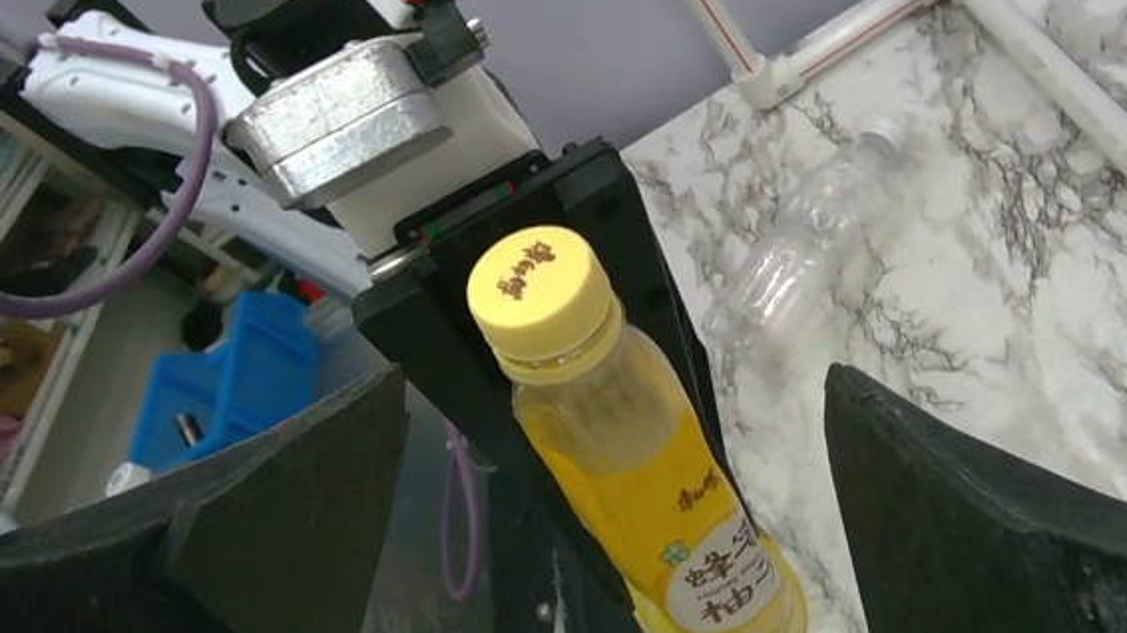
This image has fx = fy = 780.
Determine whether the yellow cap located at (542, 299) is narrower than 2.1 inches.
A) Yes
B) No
A)
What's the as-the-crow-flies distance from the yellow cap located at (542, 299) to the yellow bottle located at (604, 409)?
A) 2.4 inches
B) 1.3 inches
B)
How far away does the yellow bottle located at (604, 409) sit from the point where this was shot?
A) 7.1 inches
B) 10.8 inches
A)
